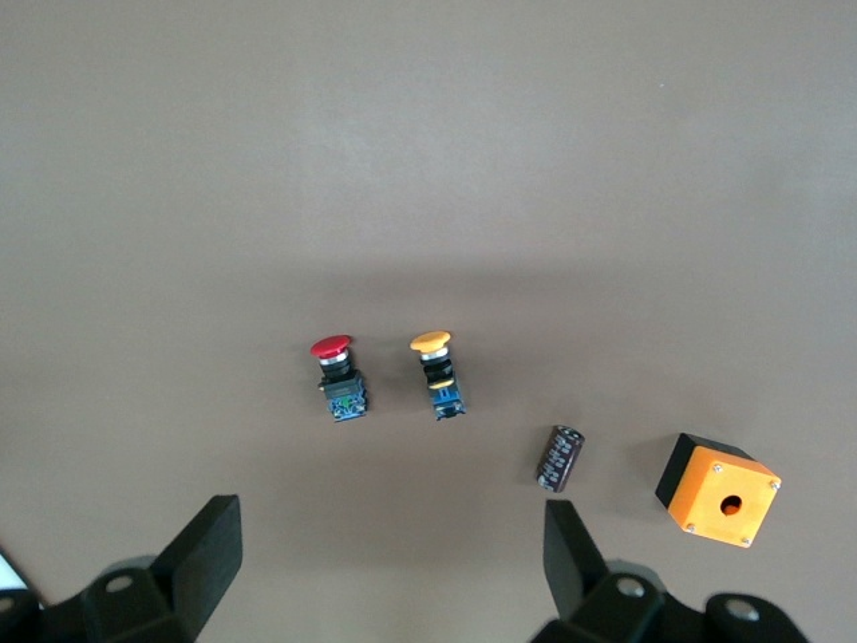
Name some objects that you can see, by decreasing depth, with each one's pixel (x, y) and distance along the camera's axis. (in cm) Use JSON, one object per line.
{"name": "black cylindrical capacitor", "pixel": [564, 446], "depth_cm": 51.0}
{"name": "red push button", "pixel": [330, 347], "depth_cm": 48.8}
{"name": "yellow push button", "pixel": [426, 343], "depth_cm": 48.4}
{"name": "yellow black box", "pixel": [713, 489], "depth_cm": 48.3}

